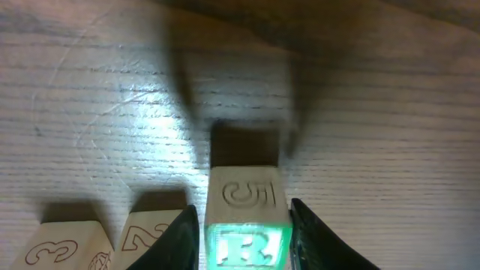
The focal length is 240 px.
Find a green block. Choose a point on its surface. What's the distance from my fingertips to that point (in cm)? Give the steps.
Where the fingertips would meet: pixel (237, 223), depth ≈ 9.5 cm
Green block: pixel (247, 246), depth ≈ 8.2 cm
Ahead = object depth − fingertip depth = 8.2 − 9.5 = -1.3 cm
Right of the fingertips ≈ 0.4 cm
Down from the fingertips ≈ 0.3 cm
Straight-line distance = √(ahead² + right² + down²) = √((-1.3)² + 0.4² + 0.3²) = 1.4 cm
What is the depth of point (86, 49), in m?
0.078
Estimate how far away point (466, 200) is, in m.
0.130
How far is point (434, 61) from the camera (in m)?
0.088
